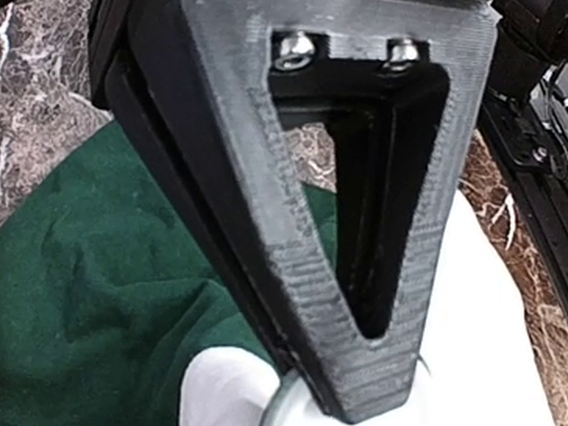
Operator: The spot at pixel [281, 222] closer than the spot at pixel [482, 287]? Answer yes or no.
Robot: Yes
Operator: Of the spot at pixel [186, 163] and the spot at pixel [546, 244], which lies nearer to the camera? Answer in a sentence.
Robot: Looking at the spot at pixel [186, 163] and the spot at pixel [546, 244], the camera sits closer to the spot at pixel [186, 163].
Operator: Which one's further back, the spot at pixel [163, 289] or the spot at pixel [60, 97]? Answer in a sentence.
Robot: Out of the spot at pixel [163, 289] and the spot at pixel [60, 97], the one further from the camera is the spot at pixel [60, 97].
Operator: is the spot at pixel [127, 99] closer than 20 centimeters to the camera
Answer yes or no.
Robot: Yes
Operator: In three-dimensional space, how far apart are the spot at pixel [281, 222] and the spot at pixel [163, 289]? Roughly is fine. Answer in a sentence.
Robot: In the real scene, the spot at pixel [281, 222] and the spot at pixel [163, 289] are separated by 17 centimeters, point to point.
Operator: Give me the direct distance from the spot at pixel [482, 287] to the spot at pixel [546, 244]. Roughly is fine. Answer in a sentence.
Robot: Measured in 3D, the distance from the spot at pixel [482, 287] to the spot at pixel [546, 244] is 10 centimeters.
